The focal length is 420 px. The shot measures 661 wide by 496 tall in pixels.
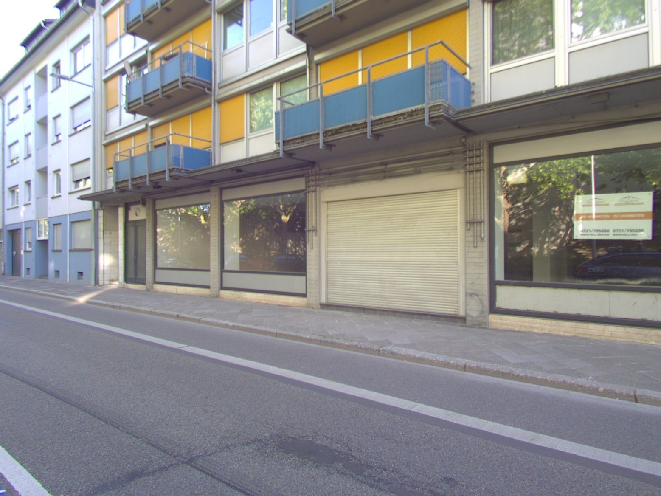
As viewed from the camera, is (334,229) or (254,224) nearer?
(334,229)

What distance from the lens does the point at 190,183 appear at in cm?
1310

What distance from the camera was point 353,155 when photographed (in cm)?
978

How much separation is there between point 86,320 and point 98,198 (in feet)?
26.2

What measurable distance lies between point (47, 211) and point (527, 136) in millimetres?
23822

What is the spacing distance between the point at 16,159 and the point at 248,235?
18.9 meters

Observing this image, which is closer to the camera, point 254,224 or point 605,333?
point 605,333

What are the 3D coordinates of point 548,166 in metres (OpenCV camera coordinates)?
(4.00, -1.47, 8.13)

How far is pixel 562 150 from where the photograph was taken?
7.40 m

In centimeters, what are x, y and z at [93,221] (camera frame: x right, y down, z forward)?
(-1033, -113, 1773)

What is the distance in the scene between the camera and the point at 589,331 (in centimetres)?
713

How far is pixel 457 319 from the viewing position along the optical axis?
8.42 metres

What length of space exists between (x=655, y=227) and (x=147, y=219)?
14.6m

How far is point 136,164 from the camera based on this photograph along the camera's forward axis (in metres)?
13.3

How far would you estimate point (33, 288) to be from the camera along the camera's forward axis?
1885 centimetres

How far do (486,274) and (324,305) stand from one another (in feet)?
12.7

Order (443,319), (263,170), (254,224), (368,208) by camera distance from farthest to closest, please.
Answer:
(254,224), (263,170), (368,208), (443,319)

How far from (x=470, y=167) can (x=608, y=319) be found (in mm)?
3285

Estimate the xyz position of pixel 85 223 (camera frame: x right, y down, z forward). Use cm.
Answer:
(-1158, -114, 1918)

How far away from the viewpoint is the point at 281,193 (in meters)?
11.3

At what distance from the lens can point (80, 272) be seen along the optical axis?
19.3m

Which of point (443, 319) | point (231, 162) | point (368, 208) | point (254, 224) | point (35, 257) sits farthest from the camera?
point (35, 257)

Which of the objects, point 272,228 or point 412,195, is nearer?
point 412,195
